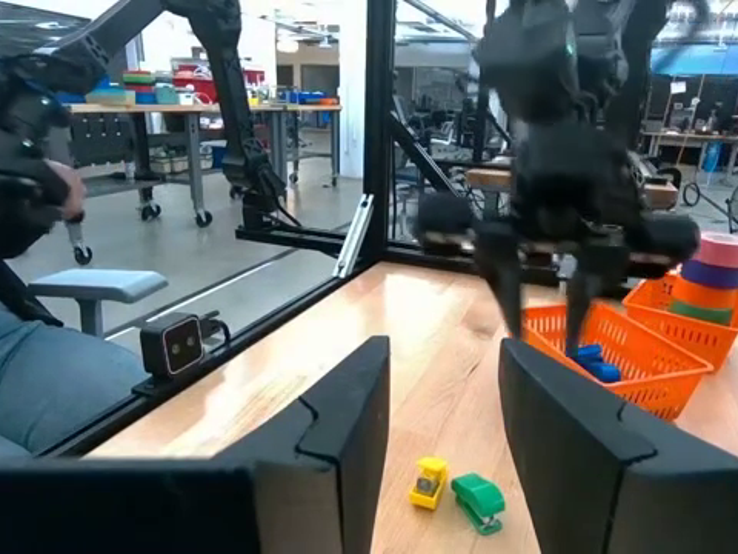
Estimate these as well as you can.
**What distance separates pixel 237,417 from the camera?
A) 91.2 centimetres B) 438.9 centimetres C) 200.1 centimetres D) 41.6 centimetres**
D

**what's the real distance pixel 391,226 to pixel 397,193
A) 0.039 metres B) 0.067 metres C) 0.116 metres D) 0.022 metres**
B

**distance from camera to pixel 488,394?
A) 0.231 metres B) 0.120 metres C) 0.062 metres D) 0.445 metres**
D

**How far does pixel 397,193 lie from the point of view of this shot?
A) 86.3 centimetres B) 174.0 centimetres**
A

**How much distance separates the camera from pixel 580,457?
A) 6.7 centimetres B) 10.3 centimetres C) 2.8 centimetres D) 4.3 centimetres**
A

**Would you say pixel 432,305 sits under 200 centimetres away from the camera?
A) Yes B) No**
A

